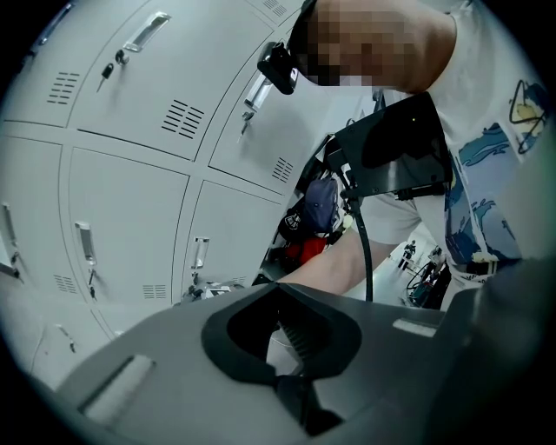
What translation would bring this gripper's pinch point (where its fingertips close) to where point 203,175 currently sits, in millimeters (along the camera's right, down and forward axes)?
(-163, -153, 136)

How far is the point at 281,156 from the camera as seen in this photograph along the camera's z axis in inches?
13.68

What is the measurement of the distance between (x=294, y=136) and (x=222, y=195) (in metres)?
0.26

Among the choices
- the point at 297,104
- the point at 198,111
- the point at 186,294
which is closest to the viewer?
the point at 198,111

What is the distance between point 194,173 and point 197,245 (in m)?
0.18

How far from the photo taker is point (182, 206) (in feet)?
0.81

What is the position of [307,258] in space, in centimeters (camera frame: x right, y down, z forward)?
(24.4, 30.1, 105.8)

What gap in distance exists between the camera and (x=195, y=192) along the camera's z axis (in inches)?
9.92

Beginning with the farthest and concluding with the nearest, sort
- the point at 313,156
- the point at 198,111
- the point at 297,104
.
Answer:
the point at 313,156 > the point at 297,104 > the point at 198,111

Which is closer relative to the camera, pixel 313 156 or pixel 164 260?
pixel 164 260

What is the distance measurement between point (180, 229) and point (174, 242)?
4.1 cm

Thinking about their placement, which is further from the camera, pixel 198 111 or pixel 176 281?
pixel 176 281

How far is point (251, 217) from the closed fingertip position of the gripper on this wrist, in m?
0.30

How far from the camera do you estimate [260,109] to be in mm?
244

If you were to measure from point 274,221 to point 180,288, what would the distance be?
38.0 centimetres

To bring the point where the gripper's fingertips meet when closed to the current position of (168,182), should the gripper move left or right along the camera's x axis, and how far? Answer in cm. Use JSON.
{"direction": "left", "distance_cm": 22.0}

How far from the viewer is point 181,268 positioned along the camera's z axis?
0.30 metres

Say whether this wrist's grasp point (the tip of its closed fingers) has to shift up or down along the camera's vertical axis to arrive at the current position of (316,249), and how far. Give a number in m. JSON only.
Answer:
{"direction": "down", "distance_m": 0.169}

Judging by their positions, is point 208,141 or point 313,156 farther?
point 313,156

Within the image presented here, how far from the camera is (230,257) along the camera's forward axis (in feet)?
1.33

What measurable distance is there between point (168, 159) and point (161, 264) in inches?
9.91

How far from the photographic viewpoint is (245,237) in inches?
16.00

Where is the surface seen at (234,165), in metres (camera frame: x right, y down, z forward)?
(-0.100, -0.131, 0.279)

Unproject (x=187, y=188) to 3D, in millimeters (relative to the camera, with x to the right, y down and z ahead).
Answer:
(-187, -71, 236)

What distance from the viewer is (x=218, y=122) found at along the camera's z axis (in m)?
0.21

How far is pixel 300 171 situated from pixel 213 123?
0.967 ft

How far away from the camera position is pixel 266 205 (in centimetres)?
40.1
